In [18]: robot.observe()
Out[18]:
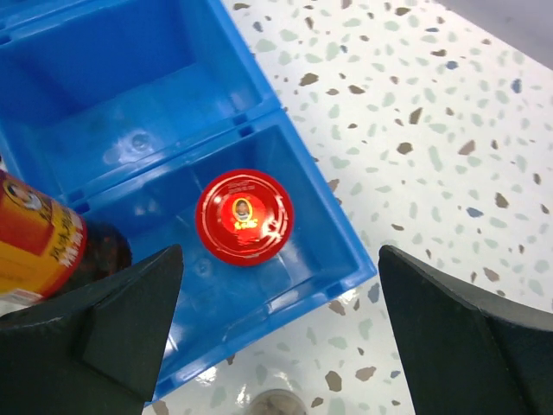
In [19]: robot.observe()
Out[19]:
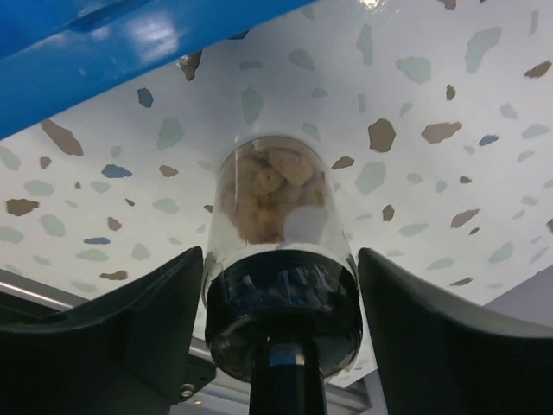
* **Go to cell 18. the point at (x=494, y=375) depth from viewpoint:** 6 cm.
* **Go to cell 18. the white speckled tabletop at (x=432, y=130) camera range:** 41 cm.
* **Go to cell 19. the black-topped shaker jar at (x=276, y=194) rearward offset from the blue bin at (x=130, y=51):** 9 cm.
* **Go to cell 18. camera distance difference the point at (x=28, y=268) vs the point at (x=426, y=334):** 7 cm.
